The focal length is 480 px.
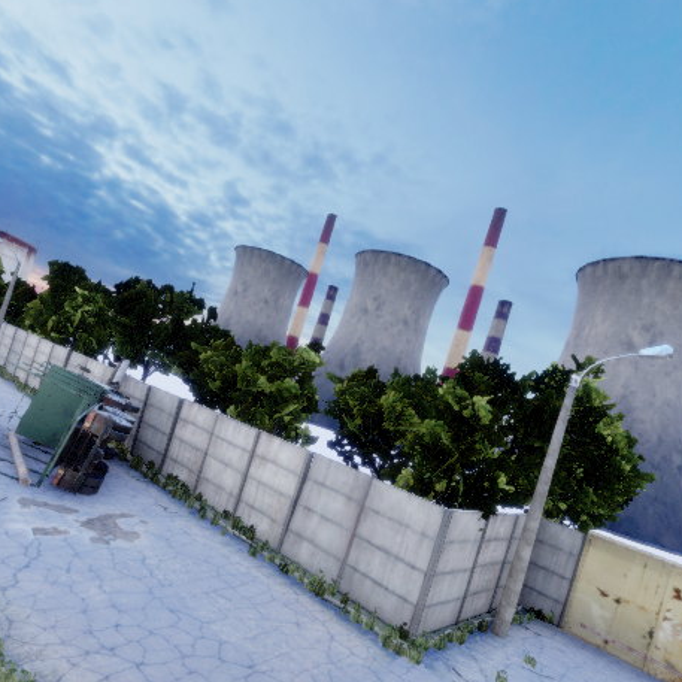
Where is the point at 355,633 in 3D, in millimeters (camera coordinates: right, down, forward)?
(388, 7792, 11949)

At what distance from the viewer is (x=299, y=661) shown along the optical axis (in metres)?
9.76

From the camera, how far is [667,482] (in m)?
71.5

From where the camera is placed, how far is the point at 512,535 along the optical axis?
17.3 metres

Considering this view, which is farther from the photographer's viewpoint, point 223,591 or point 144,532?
point 144,532

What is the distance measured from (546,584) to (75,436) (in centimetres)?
1855

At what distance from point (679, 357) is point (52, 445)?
88.6 metres

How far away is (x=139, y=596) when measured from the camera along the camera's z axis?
33.9 ft

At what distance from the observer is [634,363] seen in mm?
78917

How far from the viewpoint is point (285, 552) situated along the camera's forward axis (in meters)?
16.0

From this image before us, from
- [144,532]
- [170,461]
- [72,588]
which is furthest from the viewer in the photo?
[170,461]

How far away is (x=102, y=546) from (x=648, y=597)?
720 inches

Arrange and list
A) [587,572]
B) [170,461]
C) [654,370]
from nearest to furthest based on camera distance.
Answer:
[587,572] → [170,461] → [654,370]

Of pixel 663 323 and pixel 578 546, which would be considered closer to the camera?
pixel 578 546

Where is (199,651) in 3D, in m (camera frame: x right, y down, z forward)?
(-2.87, 6.32, 8.98)

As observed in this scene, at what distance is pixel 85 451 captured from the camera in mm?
15701

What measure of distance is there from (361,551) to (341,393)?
735 centimetres

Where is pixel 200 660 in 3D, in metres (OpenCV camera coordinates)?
(-2.76, 6.32, 8.71)

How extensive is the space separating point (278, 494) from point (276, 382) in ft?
17.4

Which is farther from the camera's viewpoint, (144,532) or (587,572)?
(587,572)

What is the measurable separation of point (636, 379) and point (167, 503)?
80.9 metres

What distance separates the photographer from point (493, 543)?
16.1 metres

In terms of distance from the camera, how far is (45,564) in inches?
409
